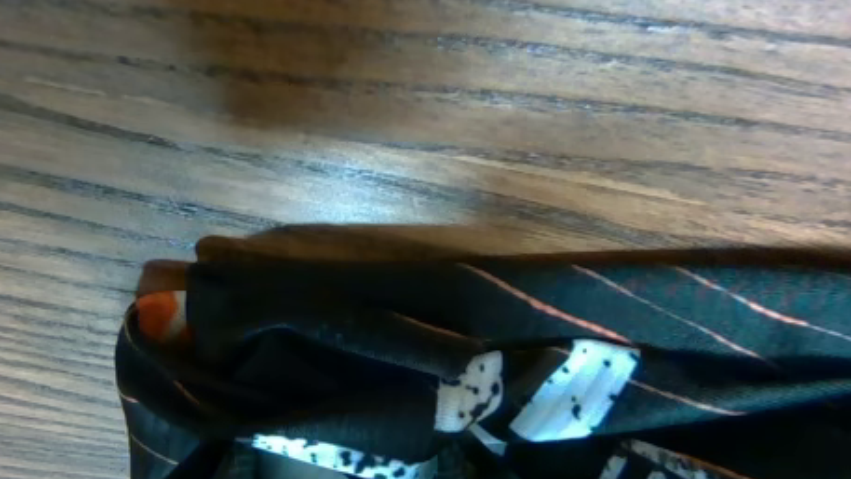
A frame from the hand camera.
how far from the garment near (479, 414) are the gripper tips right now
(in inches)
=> 0.9 in.
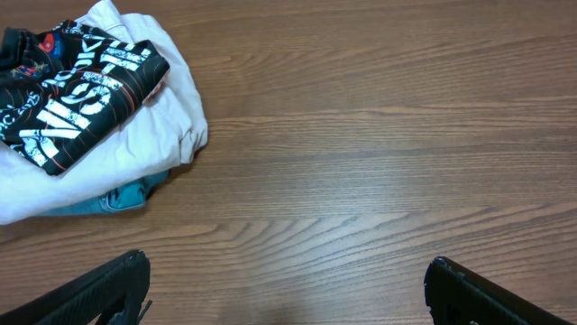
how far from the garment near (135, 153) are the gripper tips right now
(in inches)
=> 12.2 in.
